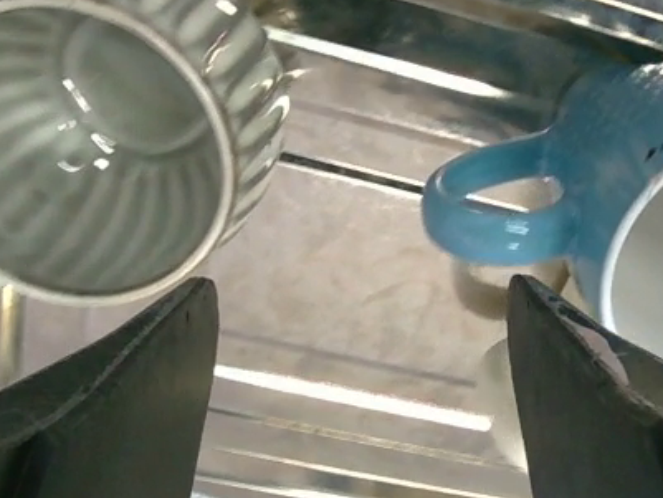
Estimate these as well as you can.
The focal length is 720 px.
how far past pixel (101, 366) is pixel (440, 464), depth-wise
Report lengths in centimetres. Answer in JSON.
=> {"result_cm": 24.8}
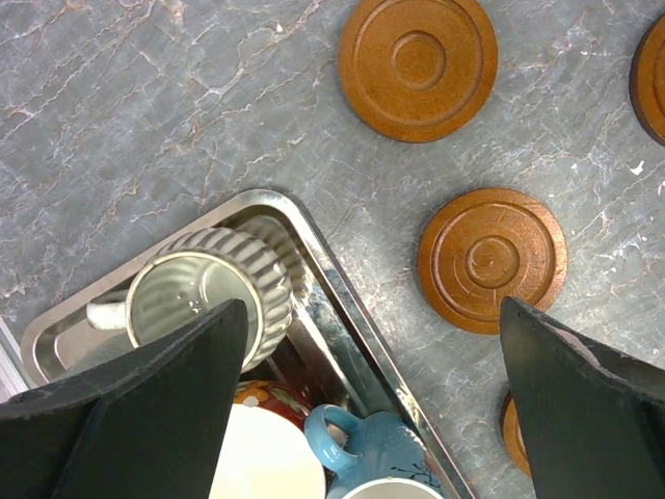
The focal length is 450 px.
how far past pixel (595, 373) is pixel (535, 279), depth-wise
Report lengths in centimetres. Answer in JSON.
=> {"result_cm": 23.8}
